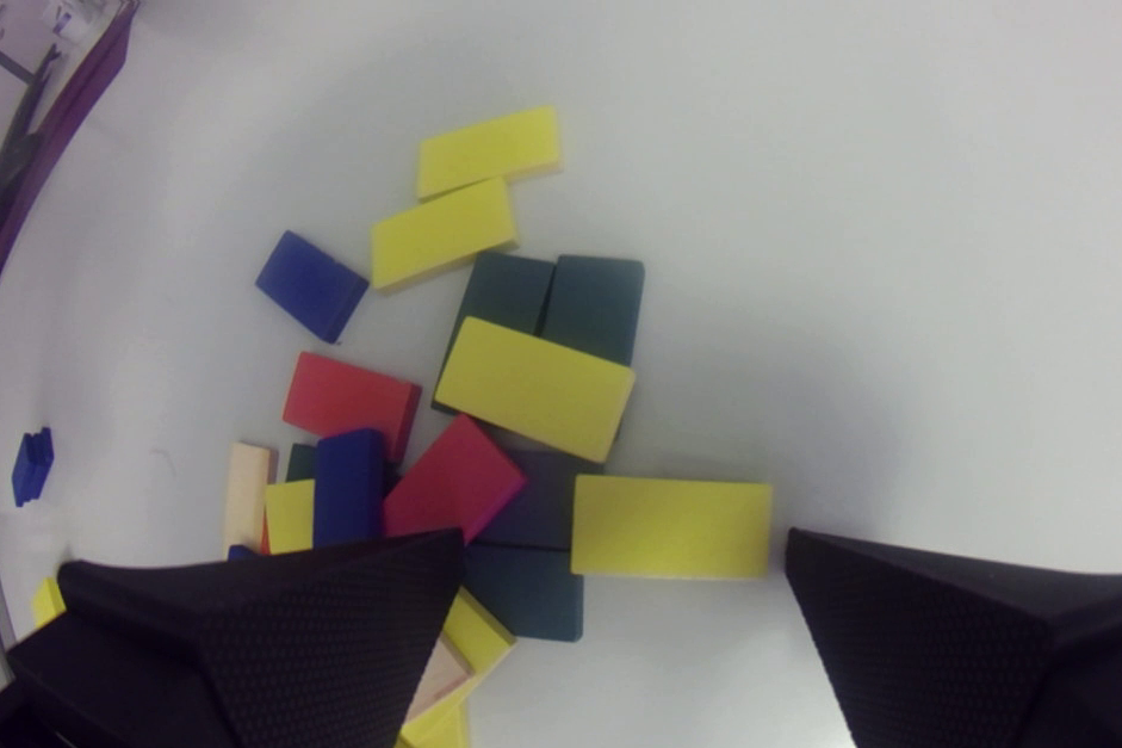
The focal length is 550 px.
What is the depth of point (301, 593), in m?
0.055
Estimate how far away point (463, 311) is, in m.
0.128
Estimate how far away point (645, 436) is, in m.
0.123
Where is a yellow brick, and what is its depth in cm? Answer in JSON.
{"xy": [671, 526], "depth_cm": 11.2}
